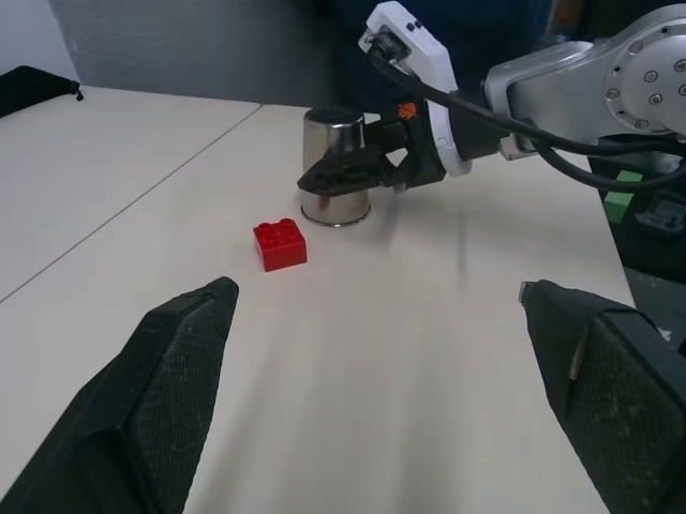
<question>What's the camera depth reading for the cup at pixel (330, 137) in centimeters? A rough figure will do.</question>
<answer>30</answer>
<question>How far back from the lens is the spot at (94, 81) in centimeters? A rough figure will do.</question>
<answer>69</answer>
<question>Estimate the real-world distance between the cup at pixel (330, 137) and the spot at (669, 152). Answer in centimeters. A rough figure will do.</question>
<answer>20</answer>
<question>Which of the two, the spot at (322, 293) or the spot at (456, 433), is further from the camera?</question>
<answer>spot at (322, 293)</answer>
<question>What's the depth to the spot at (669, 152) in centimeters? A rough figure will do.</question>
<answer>23</answer>
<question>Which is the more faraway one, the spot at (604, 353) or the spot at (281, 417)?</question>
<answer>spot at (281, 417)</answer>
